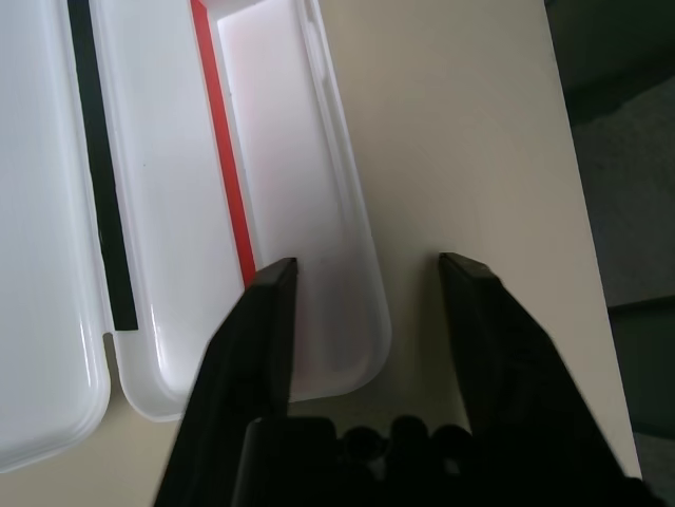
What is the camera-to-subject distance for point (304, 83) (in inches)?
5.61

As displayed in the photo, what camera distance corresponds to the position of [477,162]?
0.430 ft

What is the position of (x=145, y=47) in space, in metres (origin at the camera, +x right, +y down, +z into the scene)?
(-0.071, -0.077, 0.152)

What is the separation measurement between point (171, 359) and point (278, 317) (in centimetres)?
6.4

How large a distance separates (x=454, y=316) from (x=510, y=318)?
0.078ft

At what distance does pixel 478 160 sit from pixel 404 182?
0.078 feet

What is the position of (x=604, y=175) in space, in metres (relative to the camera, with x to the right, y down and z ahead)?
(0.522, -0.157, 0.808)

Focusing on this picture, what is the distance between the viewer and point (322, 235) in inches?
5.39

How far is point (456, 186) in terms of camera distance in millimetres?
132

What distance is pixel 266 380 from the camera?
82 mm

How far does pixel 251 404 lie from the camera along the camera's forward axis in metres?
0.08

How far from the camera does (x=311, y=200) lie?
0.454 feet

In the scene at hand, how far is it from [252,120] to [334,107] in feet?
0.10

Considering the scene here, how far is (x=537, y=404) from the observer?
72mm

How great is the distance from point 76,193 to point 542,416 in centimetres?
14.8

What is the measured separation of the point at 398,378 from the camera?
0.13 meters

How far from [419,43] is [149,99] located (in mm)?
97

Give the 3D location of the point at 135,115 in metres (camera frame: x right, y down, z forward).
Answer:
(-0.073, -0.051, 0.150)
